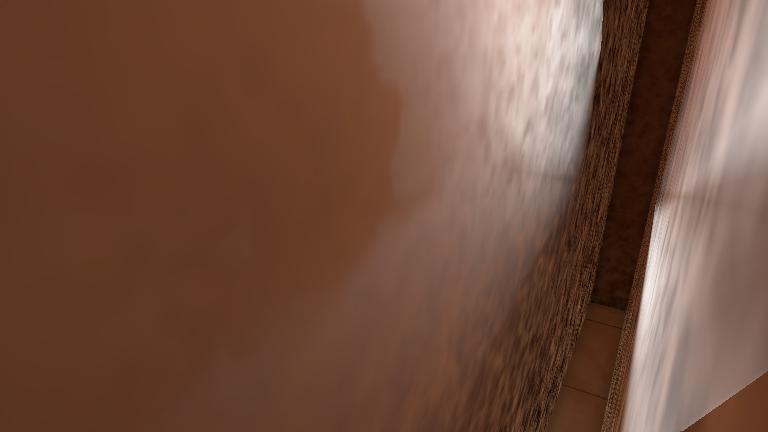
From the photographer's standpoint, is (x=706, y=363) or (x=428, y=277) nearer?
(x=706, y=363)

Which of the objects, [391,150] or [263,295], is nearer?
[263,295]

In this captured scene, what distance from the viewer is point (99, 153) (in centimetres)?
12.9

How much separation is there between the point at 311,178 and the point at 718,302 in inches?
6.01

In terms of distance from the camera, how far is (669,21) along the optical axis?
1708 mm

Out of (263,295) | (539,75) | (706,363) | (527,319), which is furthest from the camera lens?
(527,319)

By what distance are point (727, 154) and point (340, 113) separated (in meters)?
0.144

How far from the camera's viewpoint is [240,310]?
0.620ft

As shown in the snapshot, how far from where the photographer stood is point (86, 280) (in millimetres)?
133

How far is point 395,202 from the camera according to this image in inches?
11.33

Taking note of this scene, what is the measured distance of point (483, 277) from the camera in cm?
49.4

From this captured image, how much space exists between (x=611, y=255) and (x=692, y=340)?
2.105 meters

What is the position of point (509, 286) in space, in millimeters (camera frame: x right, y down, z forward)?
(152, 85, 612)

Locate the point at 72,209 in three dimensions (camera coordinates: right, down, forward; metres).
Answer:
(-0.078, -0.002, 0.126)

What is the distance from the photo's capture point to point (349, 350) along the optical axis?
27.4 cm

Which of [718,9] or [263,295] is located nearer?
[263,295]

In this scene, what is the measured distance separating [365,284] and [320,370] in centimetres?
5.1

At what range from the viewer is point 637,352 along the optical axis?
0.365 metres

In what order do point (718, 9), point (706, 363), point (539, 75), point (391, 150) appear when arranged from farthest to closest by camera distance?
point (539, 75)
point (718, 9)
point (391, 150)
point (706, 363)

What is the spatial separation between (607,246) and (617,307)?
27.0 cm

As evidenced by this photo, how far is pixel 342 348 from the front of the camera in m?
0.266

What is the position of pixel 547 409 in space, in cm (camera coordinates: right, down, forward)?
(44.5, 52.7, 137.9)

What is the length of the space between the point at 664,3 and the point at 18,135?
6.599 ft
